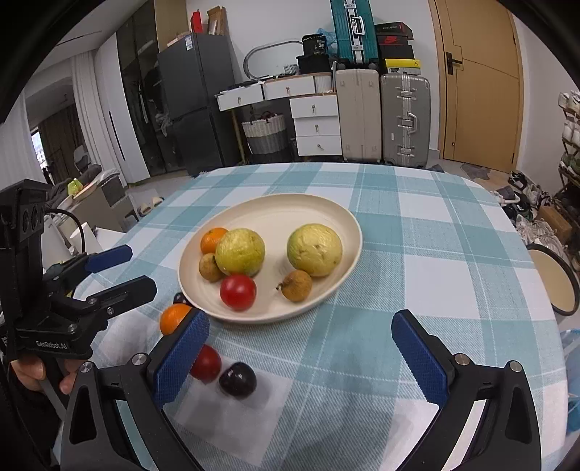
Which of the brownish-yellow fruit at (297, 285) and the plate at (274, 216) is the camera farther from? The plate is the more distant one.
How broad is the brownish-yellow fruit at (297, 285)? That'd be about 25 millimeters.
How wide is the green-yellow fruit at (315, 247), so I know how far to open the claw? Maybe 50 millimeters.
